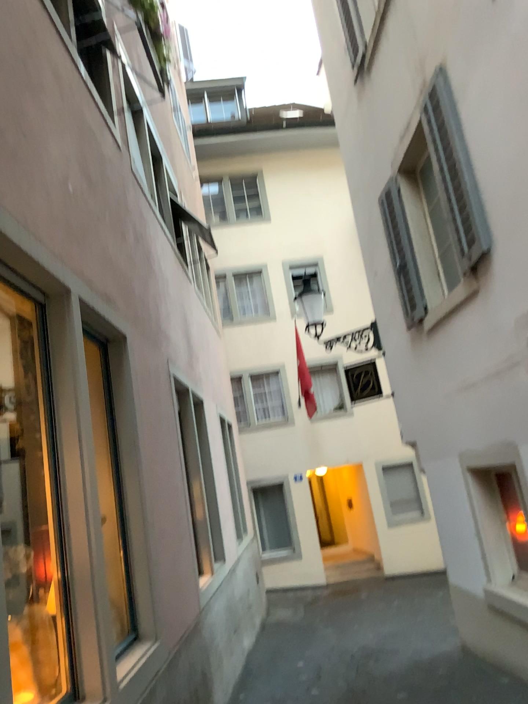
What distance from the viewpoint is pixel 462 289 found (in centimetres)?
468

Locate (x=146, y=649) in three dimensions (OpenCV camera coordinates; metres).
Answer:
(-0.66, 1.72, 3.31)

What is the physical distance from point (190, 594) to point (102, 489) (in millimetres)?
1342

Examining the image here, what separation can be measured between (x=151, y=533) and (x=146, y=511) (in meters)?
0.15

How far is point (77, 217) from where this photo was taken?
3498mm

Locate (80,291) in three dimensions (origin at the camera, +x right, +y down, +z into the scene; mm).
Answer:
(-1027, -297, 3291)

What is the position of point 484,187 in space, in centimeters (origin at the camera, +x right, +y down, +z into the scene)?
(156, -111, 412)

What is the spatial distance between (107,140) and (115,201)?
0.56 meters

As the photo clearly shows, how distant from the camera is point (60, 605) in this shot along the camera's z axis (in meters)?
2.88

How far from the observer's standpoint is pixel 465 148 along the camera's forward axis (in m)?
4.26

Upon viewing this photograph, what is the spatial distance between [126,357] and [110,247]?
0.79 metres

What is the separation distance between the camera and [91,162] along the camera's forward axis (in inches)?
159

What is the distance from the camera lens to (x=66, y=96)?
12.2 feet

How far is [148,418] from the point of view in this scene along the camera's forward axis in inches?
170

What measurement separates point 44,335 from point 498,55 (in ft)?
10.6

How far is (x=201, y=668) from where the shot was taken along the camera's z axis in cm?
446

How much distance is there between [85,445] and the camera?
118 inches
